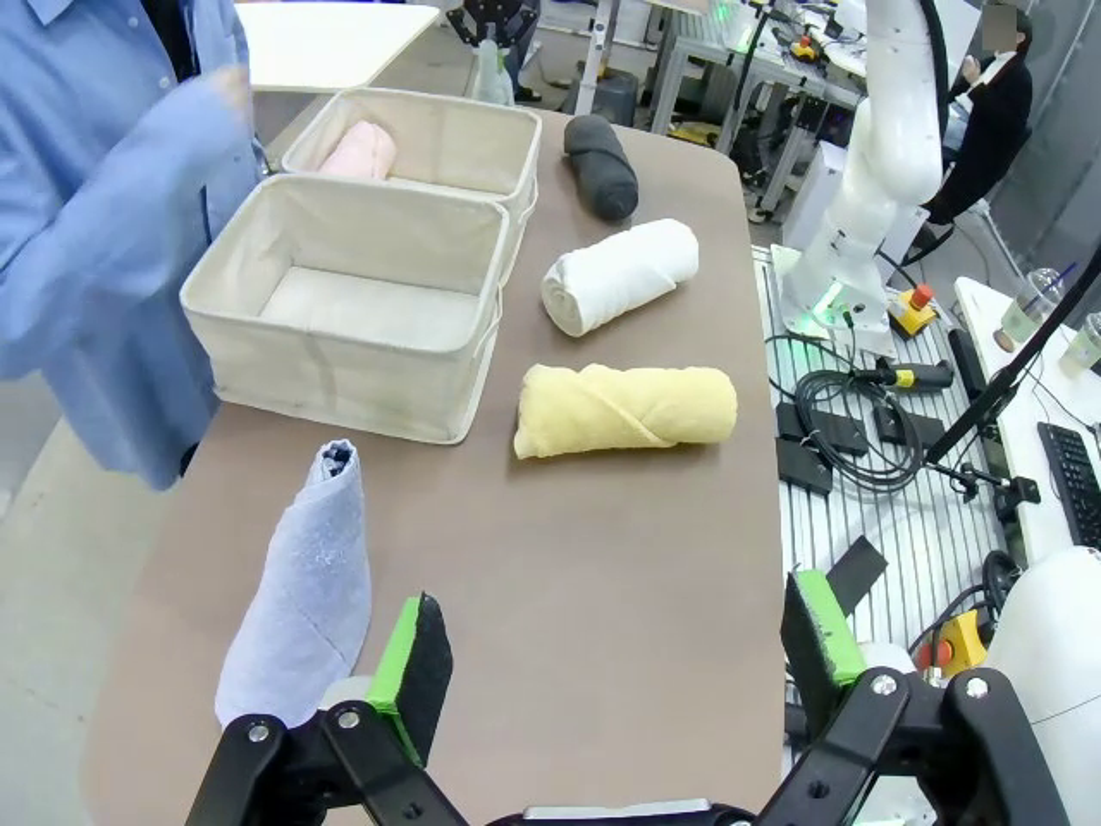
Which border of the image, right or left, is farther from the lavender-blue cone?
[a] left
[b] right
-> [b]
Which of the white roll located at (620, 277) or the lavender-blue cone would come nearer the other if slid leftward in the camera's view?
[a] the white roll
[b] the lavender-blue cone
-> [a]
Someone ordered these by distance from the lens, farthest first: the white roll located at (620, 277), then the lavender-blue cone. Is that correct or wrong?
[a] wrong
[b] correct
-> [b]
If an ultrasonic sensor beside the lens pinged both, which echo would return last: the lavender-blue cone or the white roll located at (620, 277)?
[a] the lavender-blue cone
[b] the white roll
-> [b]
